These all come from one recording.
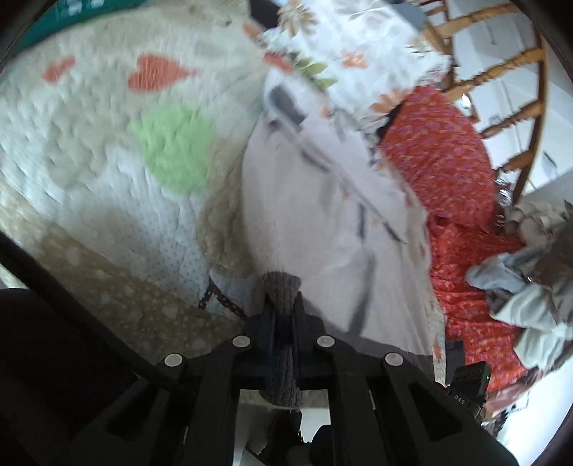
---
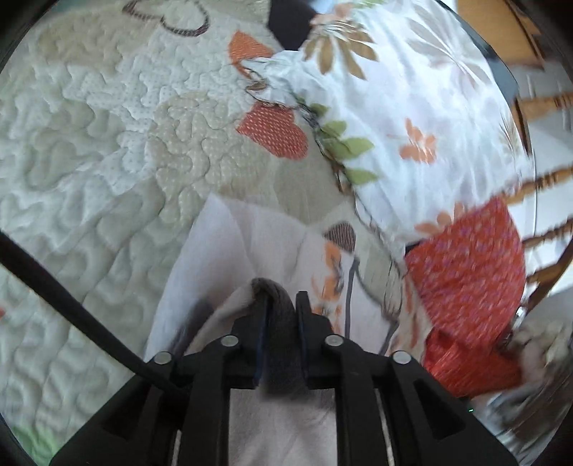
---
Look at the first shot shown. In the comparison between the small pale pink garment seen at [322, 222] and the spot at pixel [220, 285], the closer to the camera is the spot at pixel [220, 285].
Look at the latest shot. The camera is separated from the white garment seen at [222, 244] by 14.3cm.
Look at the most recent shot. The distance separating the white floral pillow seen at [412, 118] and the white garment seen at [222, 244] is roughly 28.6cm.
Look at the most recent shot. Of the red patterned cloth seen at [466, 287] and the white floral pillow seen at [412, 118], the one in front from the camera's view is the white floral pillow.
